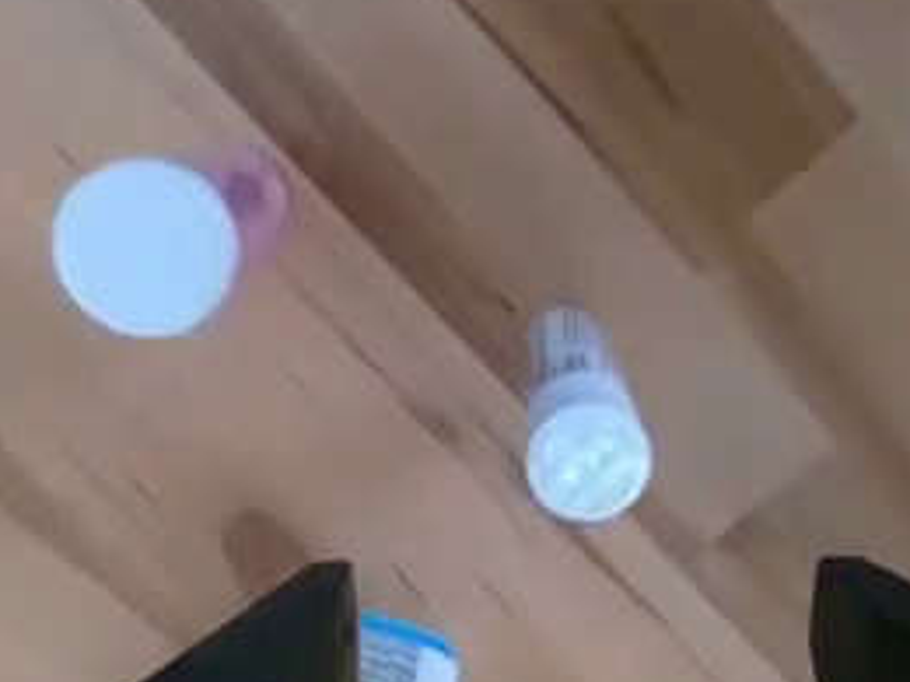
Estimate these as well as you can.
Roughly how far is the white bottle seen at (x=586, y=424) from the round white cap seen at (x=141, y=222) in the actual scene, in inches? About 2.8 inches.
Do you know how wide the round white cap seen at (x=141, y=222) is, in inches? About 1.0 inches.
